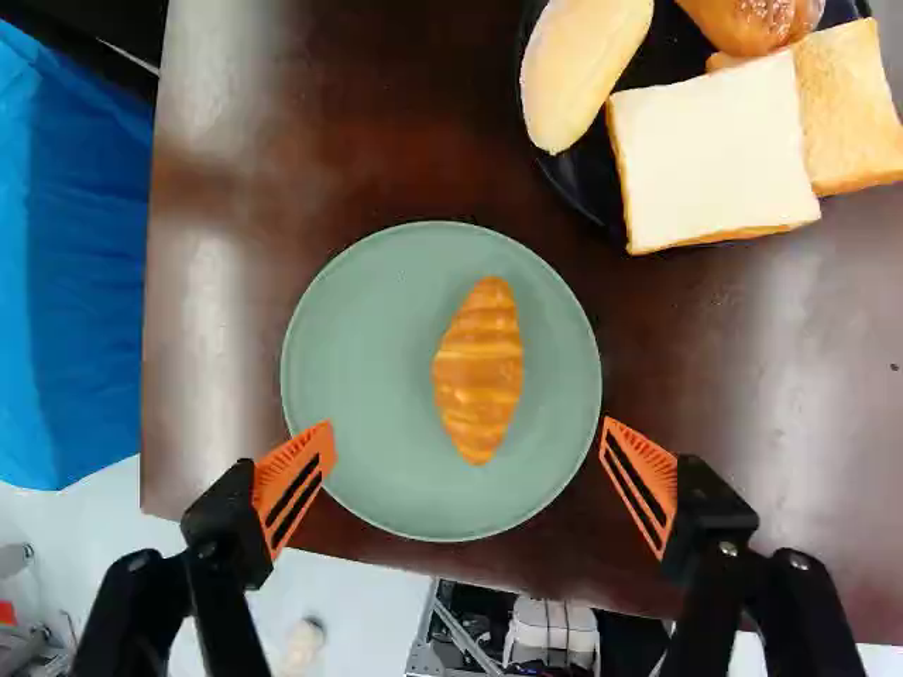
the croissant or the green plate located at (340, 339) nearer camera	The croissant.
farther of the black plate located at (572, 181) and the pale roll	The black plate.
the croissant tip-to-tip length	5.4 inches.
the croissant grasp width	2.7 inches.
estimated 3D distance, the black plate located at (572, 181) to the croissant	6.3 inches.
